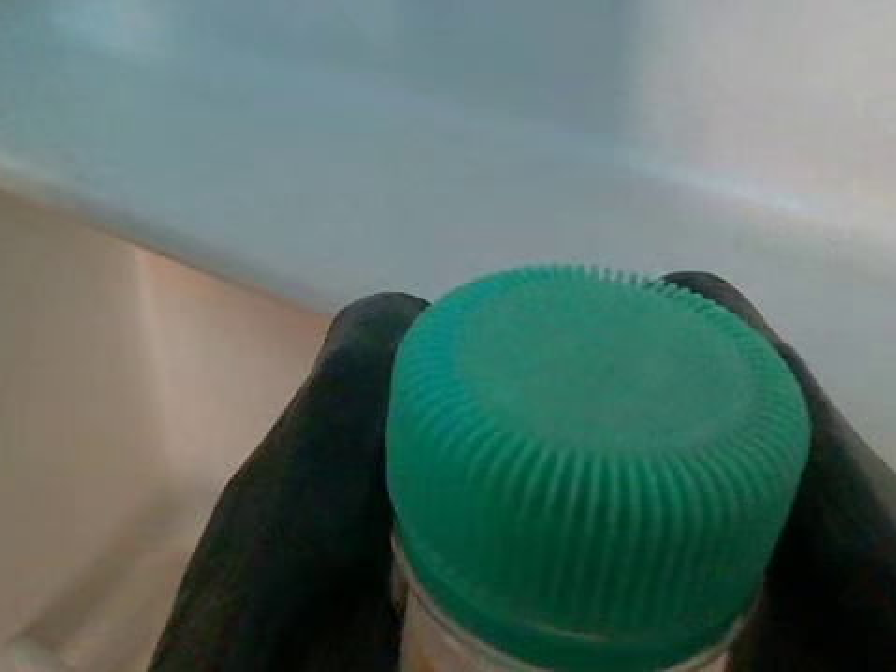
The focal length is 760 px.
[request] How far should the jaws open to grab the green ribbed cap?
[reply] approximately 1.3 inches
